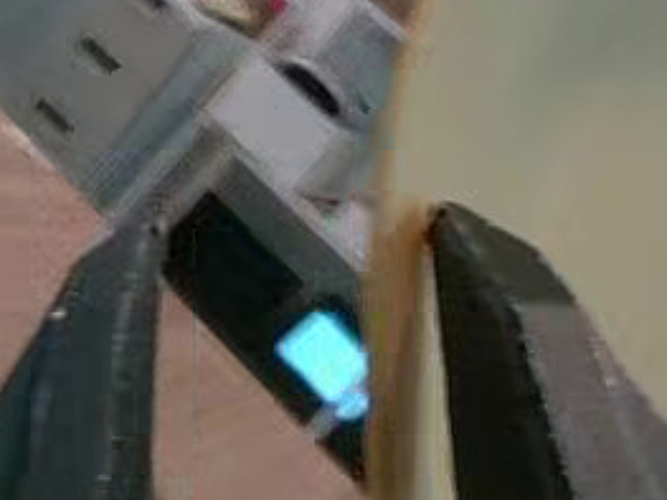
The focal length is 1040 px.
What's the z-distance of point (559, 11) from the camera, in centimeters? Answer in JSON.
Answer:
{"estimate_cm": 13.5}
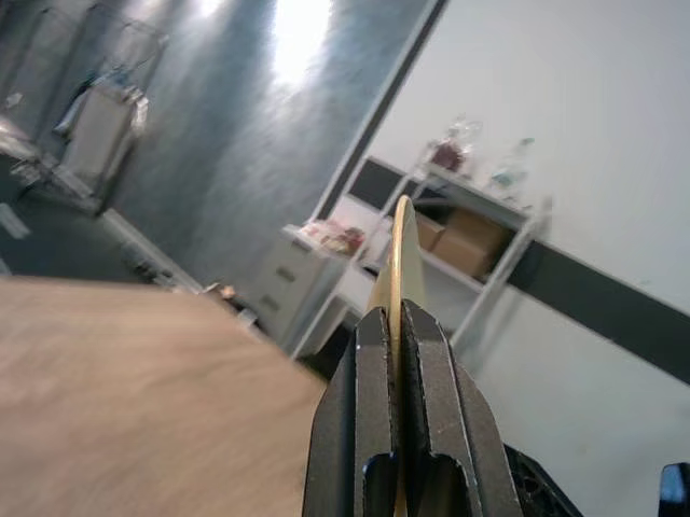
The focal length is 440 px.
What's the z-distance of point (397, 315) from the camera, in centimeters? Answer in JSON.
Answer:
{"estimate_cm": 9.9}
